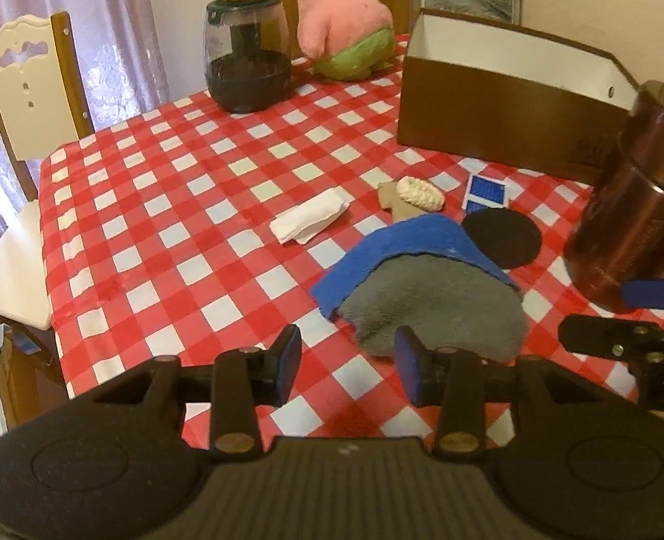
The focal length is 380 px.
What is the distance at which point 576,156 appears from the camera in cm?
37.8

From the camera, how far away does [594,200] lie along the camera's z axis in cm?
27.5

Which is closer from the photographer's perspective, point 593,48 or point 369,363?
point 369,363

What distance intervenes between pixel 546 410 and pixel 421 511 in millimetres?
37

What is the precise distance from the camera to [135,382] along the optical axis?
85 mm

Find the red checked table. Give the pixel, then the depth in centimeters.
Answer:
(163, 202), 39.1 centimeters

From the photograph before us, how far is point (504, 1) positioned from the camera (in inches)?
20.76

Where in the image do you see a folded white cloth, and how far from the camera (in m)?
(310, 221), 0.349 m

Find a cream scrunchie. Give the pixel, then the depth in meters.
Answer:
(418, 192), 0.358 meters

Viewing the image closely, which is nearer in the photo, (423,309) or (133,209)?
(423,309)

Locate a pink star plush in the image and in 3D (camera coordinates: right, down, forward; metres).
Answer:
(339, 12), at (0.007, -0.368, 0.462)

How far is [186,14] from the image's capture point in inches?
26.42

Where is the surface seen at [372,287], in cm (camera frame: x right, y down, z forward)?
(2.7, 1.2, 25.5)

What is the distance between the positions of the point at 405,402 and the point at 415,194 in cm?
19.6

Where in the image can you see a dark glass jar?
[246, 52]

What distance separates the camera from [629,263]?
0.250 metres

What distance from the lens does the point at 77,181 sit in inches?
16.33

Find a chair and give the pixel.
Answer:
(35, 73)

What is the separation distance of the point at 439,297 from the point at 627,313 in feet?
0.709

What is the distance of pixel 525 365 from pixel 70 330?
1.152 ft

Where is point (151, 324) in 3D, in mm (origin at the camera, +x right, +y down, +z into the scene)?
(-153, 48, 298)

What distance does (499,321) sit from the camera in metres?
0.246

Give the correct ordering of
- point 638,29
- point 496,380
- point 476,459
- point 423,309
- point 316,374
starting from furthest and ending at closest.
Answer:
point 638,29
point 316,374
point 423,309
point 496,380
point 476,459
